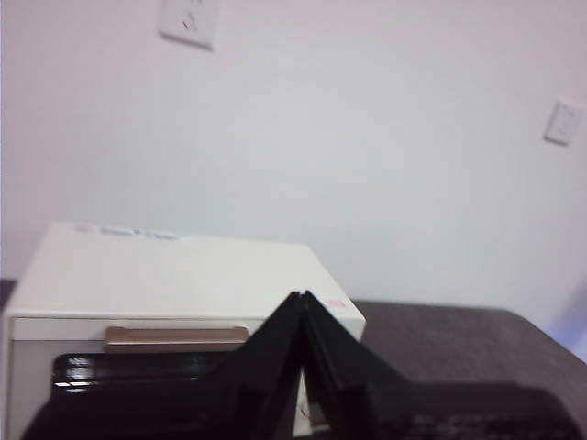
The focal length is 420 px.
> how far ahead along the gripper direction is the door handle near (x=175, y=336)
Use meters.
For the fingertips to be even with the door handle near (x=175, y=336), the arm must advance 0.231 meters.
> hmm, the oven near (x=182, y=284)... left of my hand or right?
Aligning the TCP with the oven near (x=182, y=284) requires a shift to the left.
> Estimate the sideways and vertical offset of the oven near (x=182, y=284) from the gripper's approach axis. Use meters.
To center the oven near (x=182, y=284) on the tool axis, the gripper moves 0.131 meters to the left and 0.157 meters down.
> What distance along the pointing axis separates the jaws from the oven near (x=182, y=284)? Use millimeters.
The remaining forward travel before the fingers are even with the oven near (x=182, y=284) is 302 millimeters.
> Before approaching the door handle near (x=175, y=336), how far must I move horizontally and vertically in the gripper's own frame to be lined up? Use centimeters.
In gripper coordinates, pointing the fingers straight at the door handle near (x=175, y=336) calls for a shift of 12.1 centimeters to the left and 17.4 centimeters down.
